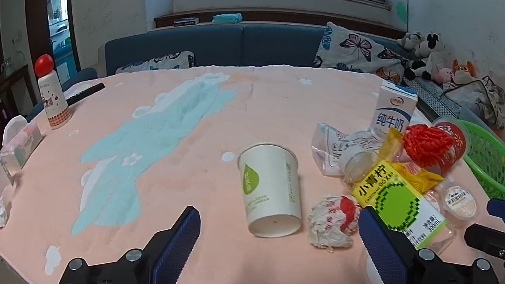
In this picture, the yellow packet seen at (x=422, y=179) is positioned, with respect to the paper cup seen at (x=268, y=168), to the right.
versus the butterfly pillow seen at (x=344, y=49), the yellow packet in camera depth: closer
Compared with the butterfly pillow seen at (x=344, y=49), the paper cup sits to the left in the photo.
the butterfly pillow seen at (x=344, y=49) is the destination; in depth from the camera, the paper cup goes farther
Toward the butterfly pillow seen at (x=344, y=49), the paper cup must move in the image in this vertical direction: up.
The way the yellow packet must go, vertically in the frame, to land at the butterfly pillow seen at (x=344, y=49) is up.
